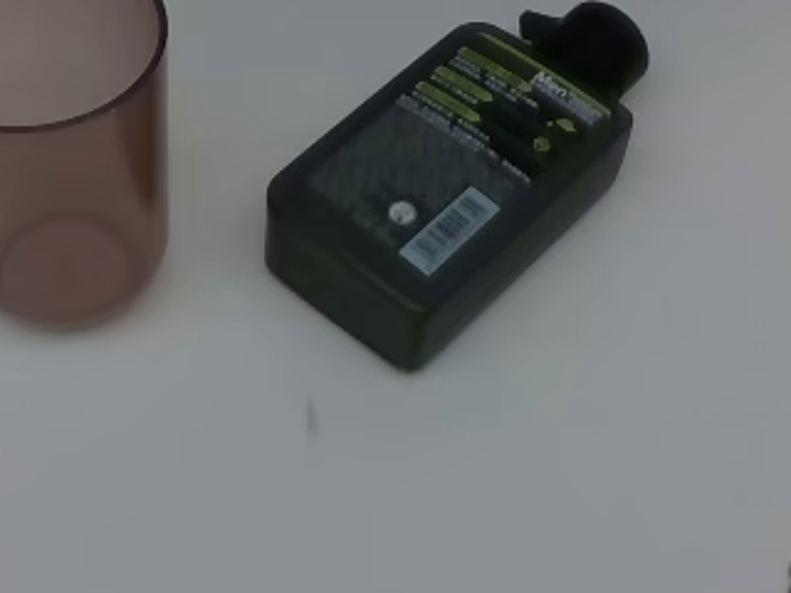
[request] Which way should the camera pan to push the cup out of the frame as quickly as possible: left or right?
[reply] right
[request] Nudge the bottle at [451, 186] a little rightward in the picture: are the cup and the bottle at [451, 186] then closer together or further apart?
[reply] further apart
